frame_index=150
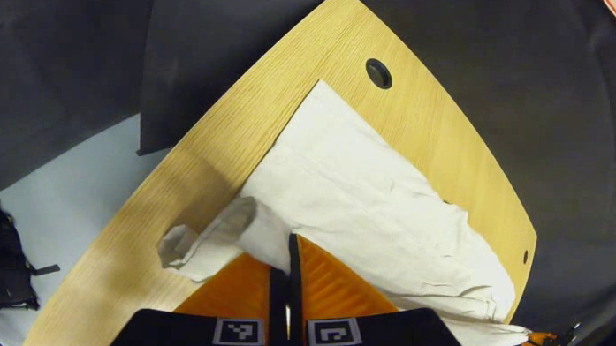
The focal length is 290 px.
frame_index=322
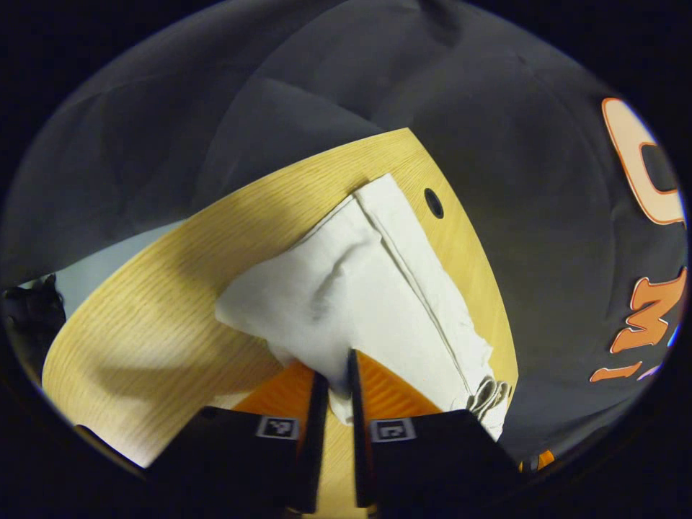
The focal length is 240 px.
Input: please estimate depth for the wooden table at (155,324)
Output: 7.4 cm
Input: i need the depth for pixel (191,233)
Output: 9.6 cm
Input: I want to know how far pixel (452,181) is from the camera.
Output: 37.2 cm
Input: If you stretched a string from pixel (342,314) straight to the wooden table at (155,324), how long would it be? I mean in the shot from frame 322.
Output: 10.1 cm
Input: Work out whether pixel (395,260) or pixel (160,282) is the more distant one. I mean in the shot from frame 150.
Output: pixel (395,260)
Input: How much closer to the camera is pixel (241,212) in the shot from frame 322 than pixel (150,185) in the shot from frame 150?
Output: 9.7 cm
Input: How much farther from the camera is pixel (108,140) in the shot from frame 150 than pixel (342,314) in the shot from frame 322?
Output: 59.0 cm
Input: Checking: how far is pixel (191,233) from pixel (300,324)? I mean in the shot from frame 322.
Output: 7.7 cm
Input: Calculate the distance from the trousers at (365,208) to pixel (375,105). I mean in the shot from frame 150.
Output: 17.2 cm
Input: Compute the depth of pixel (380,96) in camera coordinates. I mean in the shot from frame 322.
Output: 32.5 cm
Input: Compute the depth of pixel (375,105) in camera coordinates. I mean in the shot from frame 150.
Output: 39.2 cm
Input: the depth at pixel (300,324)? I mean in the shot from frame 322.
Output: 11.2 cm
